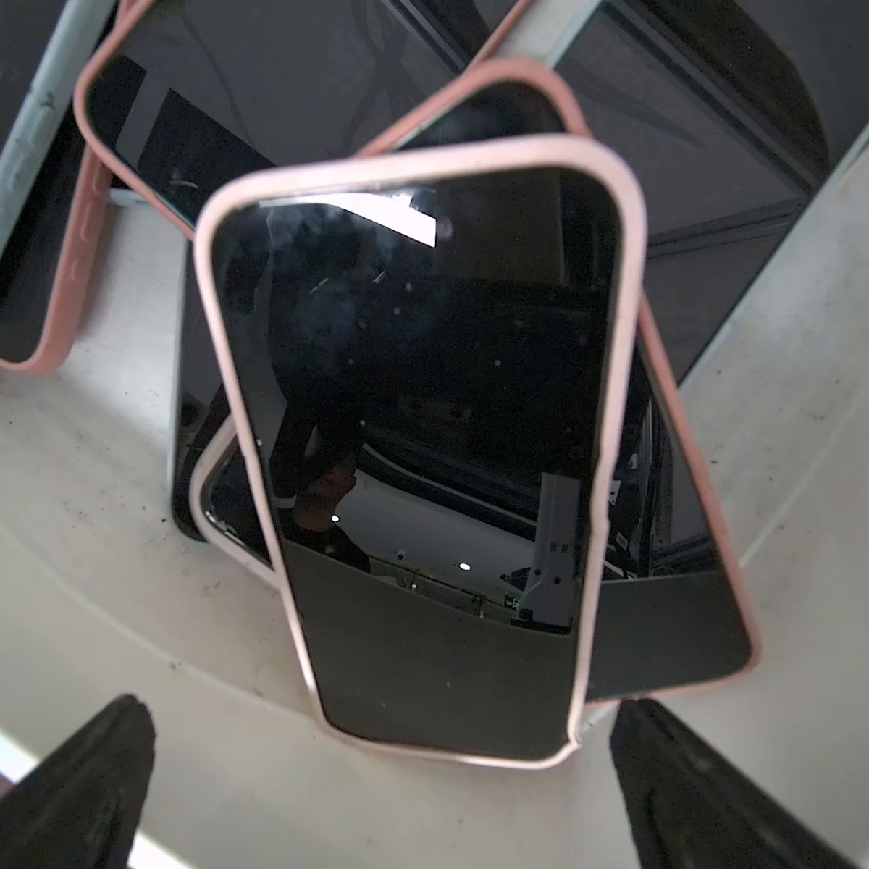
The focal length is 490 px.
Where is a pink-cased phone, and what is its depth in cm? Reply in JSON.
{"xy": [554, 149], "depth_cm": 7.2}
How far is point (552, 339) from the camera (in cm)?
8.4
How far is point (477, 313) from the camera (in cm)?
8.5
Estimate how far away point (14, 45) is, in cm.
14.0
